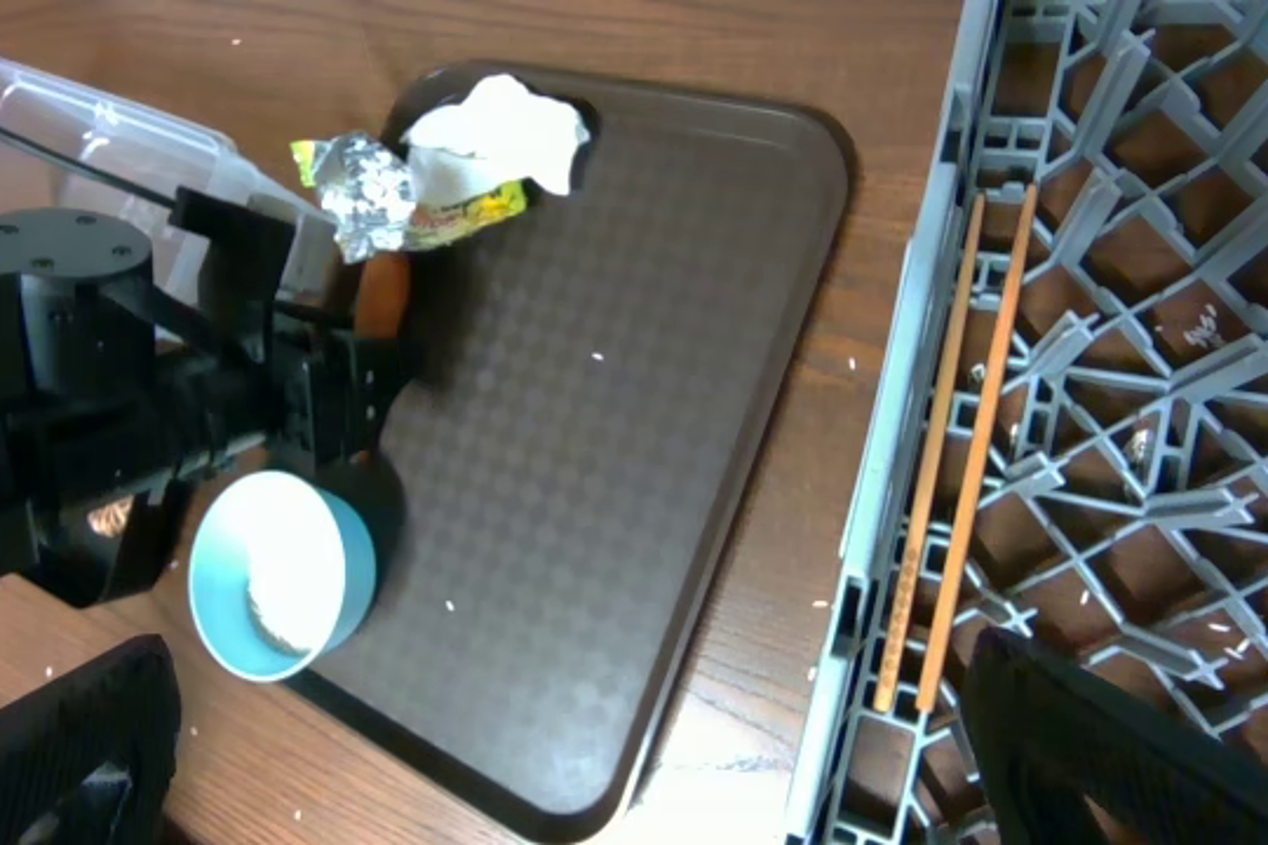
To bring the foil wrapper located at column 353, row 172 to the wooden stick located at column 1032, row 198, is the motion to the right or to the left in the image? right
Someone wants to drag the small blue cup located at column 280, row 517 to the wooden stick located at column 1032, row 198. Do they drag it right or left in the picture? right
Is the foil wrapper located at column 353, row 172 too wide for the robot's fingers, which open to 10 cm? True or false? false
Relative to the photo, should the small blue cup located at column 280, row 517 be pushed down or up so it arrives at the wooden stick located at column 1032, row 198? up
Picture-wise, does getting the foil wrapper located at column 353, row 172 to the small blue cup located at column 280, row 517 require moving it down or up? down
